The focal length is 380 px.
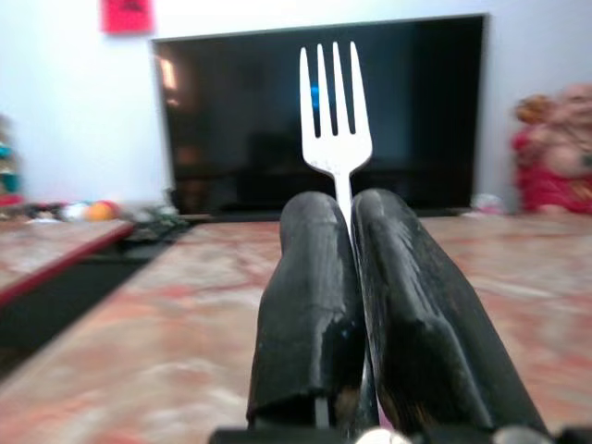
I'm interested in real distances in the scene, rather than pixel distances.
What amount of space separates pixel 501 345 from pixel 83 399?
400 mm

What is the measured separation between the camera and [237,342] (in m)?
0.430

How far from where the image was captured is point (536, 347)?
0.392 meters

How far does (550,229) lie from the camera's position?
85.9 cm

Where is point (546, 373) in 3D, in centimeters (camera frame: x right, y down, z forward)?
(23.5, 14.3, 35.4)

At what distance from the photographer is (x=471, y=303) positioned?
0.066 meters

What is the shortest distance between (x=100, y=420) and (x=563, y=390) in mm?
408

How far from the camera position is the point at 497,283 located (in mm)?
543

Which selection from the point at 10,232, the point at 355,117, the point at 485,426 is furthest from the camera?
the point at 10,232

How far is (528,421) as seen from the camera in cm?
5.7

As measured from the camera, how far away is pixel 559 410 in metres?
0.310

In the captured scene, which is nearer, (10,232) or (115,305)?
(115,305)

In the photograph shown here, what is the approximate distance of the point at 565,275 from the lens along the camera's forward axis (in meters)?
0.562

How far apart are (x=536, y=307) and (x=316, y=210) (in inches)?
19.76

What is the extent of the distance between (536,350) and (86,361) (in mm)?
484

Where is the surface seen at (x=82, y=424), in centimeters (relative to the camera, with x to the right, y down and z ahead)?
(-18.6, 17.5, 32.3)

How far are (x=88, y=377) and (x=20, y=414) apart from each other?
0.192 feet

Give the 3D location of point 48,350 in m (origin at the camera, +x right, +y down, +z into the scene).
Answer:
(-0.293, 0.151, 0.437)

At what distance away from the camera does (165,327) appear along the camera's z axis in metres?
0.473

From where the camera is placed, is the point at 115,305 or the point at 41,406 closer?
the point at 41,406

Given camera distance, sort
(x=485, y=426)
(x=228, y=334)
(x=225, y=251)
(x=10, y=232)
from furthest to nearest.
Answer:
(x=10, y=232) → (x=225, y=251) → (x=228, y=334) → (x=485, y=426)

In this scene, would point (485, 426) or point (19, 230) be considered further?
point (19, 230)

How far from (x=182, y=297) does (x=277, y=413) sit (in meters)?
0.526
